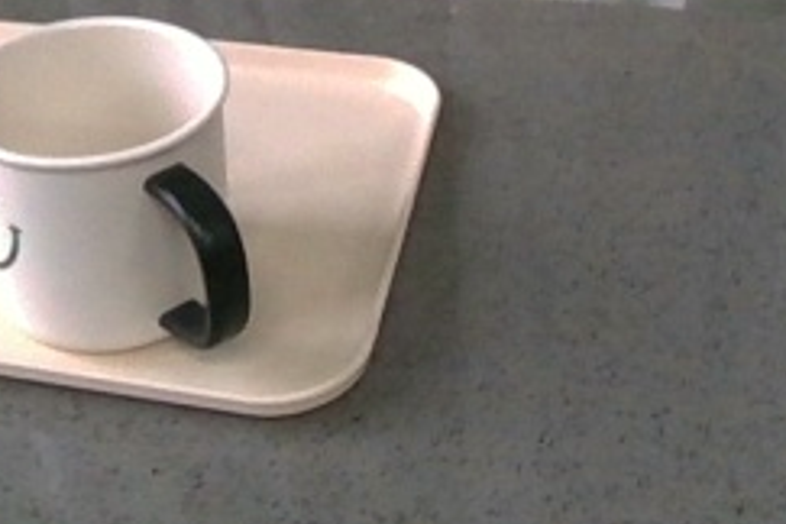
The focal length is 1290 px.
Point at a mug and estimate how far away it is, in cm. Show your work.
Position in the image: (82, 121)
Endpoints: (78, 22), (112, 350)
Span in pixels = sqrt((112 - 78)^2 + (350 - 22)^2) = 330 px
True span: about 11.9 cm
Depth = focal length * true span / span in pixels = 1290 * 11.9 / 330 = 46.5 cm
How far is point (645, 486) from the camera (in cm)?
39.9
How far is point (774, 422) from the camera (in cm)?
42.2
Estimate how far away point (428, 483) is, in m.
0.401
